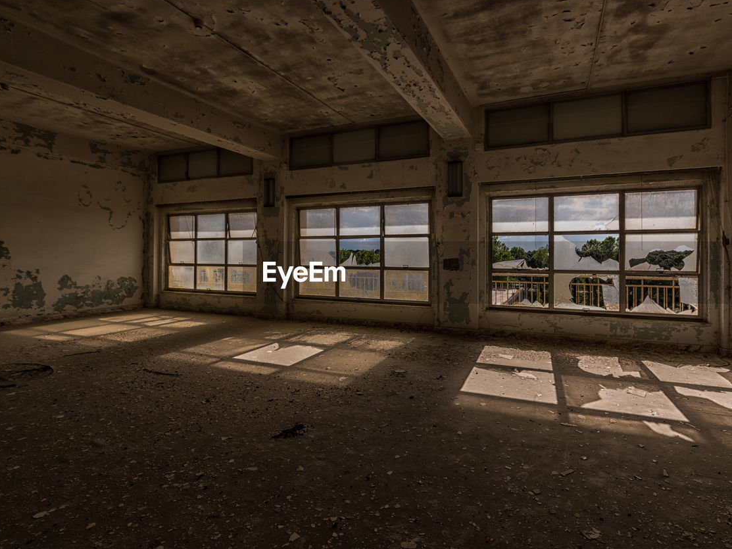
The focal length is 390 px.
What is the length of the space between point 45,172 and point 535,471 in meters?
7.80

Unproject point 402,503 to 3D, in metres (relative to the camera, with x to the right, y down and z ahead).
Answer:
(0.16, 1.01, 1.72)

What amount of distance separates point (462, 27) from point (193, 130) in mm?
3543

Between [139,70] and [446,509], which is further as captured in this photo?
[139,70]

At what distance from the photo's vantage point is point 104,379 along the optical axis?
3.43 m

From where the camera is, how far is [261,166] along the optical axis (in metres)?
6.69

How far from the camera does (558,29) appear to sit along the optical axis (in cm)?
341

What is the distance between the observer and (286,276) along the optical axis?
6605 mm

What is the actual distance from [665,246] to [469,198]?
236 cm

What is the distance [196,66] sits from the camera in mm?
4125

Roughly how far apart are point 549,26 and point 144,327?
6.25 m

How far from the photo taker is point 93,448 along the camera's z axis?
221 centimetres

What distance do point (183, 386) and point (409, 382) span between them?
1893 millimetres

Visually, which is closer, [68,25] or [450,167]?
[68,25]

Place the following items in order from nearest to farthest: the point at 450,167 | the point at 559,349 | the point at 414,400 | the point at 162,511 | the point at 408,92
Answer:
the point at 162,511, the point at 414,400, the point at 408,92, the point at 559,349, the point at 450,167

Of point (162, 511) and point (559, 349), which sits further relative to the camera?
point (559, 349)

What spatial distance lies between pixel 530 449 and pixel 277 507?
1407mm

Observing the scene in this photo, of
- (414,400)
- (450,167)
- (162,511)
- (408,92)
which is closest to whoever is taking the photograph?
(162,511)

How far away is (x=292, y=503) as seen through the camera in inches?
67.8

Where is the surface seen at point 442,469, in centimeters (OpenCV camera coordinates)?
(39, 100, 200)

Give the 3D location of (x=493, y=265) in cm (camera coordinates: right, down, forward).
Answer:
(177, -12, 540)

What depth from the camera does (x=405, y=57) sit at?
3.14 m

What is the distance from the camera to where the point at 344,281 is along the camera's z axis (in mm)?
6371
